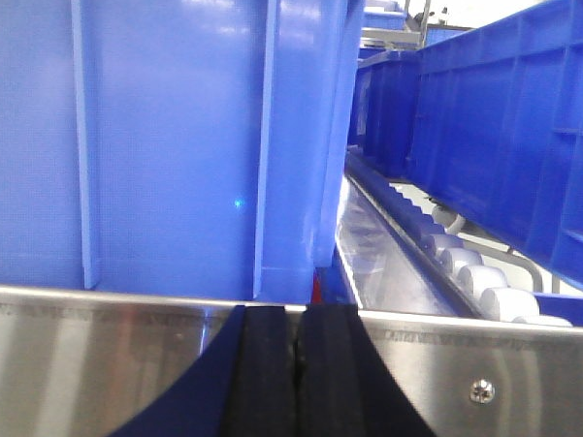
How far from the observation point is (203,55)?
170mm

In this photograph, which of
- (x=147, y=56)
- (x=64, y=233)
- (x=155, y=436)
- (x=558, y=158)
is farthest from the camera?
(x=558, y=158)

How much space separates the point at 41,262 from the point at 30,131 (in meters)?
0.05

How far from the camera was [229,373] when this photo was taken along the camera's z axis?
0.281ft

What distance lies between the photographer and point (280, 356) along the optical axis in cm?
9.3

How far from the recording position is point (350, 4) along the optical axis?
0.22 meters

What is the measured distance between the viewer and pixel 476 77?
1.287 feet

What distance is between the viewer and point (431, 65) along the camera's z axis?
0.50 m

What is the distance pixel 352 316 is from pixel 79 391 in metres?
0.11

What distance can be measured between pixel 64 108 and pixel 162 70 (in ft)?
0.13

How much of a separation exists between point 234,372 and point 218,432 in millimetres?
18

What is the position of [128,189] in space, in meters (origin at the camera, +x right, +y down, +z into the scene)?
(-0.064, -0.011, 0.187)

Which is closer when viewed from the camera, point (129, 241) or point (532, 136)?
point (129, 241)

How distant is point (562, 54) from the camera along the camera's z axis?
0.27 m

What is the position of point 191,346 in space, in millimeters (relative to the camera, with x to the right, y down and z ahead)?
(-38, 48, 183)

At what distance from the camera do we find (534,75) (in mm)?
297

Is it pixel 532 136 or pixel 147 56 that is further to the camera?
pixel 532 136

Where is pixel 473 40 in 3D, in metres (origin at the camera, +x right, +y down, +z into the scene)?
(0.153, -0.151, 0.405)

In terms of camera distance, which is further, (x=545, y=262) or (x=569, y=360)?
(x=545, y=262)

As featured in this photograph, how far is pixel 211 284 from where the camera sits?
0.668ft

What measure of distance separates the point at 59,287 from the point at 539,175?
0.26m

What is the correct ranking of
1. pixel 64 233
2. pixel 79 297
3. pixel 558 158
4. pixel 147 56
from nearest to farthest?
pixel 79 297 < pixel 147 56 < pixel 64 233 < pixel 558 158

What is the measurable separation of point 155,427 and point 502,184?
310 millimetres
